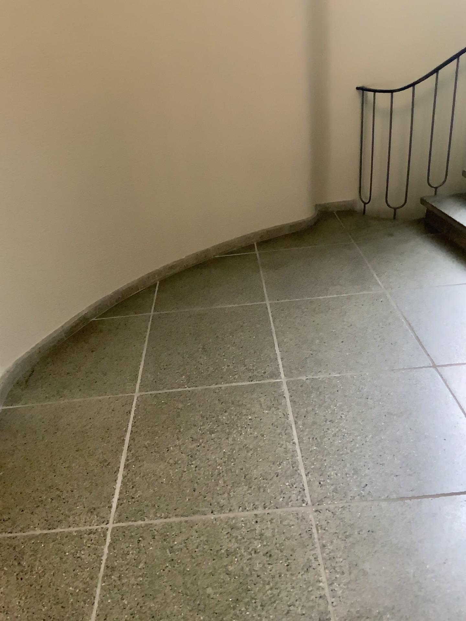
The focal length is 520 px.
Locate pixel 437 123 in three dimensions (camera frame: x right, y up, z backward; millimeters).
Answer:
(1536, 1350, -3861)

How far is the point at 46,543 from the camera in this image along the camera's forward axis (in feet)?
5.55

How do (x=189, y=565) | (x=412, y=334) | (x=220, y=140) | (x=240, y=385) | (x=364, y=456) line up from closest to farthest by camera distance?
(x=189, y=565) → (x=364, y=456) → (x=240, y=385) → (x=412, y=334) → (x=220, y=140)

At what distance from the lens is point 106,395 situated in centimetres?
235

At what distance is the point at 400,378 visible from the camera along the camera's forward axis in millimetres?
2264

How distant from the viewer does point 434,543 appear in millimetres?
1569

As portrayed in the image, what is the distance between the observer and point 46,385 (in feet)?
8.09

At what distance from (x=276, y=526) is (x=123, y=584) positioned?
50 cm

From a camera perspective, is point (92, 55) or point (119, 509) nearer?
point (119, 509)

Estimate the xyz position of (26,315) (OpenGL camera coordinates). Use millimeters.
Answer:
(-1023, -58, -2568)

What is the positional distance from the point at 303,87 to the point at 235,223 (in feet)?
3.35

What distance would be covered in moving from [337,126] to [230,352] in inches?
85.6

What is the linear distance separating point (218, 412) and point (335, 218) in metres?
2.38

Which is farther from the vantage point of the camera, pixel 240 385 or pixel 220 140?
pixel 220 140

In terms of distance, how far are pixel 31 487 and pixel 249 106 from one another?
2.58 meters

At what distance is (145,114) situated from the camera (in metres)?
2.95

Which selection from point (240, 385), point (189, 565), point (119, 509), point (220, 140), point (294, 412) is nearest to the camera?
point (189, 565)

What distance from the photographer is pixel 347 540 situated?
5.26ft

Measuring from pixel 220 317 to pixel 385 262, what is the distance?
1184 mm

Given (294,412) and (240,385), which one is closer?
(294,412)

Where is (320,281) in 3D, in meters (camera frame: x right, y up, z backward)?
(0.54, 0.14, -3.14)

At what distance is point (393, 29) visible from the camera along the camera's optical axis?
3566mm

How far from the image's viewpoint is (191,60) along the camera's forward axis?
9.92 feet
